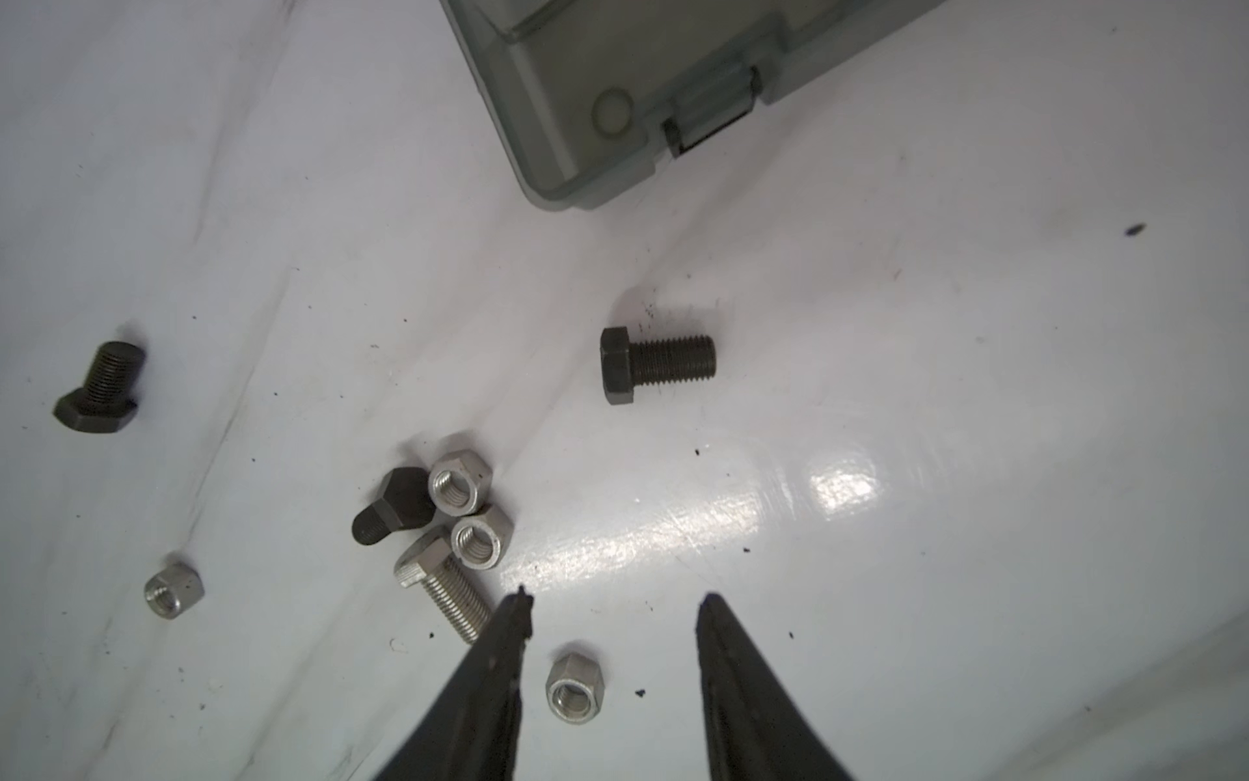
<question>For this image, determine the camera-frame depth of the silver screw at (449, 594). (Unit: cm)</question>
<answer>around 19 cm</answer>
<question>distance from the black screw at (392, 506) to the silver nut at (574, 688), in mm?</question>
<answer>around 114 mm</answer>
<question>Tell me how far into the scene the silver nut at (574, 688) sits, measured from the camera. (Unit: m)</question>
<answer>around 0.20 m</answer>
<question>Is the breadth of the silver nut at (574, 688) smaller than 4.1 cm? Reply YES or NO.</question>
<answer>YES</answer>
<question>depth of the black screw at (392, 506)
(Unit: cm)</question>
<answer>around 18 cm</answer>
